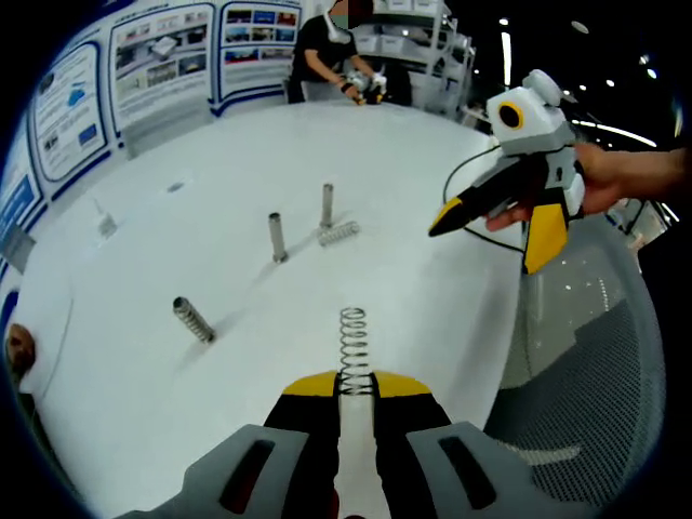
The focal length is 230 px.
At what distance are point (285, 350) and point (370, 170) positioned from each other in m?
0.367

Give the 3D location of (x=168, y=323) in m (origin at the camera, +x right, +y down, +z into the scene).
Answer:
(-0.183, 0.060, 0.171)

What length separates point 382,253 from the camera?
26.6 centimetres

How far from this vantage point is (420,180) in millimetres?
419

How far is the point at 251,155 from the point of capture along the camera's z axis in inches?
17.66

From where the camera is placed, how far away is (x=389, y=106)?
1230 mm

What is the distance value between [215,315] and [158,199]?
0.323 metres

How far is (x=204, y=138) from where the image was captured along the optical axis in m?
0.571

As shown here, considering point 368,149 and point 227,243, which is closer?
point 227,243

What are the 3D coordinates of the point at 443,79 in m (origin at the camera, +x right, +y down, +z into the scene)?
(1.118, -2.213, 1.906)

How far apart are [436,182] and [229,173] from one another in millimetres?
415

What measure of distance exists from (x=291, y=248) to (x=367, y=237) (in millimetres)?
93

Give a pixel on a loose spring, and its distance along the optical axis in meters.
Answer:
(337,234), 0.272 meters

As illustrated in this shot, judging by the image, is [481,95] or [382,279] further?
[481,95]

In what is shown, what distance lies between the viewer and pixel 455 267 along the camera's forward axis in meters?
0.262

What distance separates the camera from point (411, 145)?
59.1cm

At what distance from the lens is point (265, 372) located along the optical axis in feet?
0.529

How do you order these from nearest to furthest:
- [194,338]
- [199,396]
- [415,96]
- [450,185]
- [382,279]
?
[199,396] < [194,338] < [382,279] < [450,185] < [415,96]
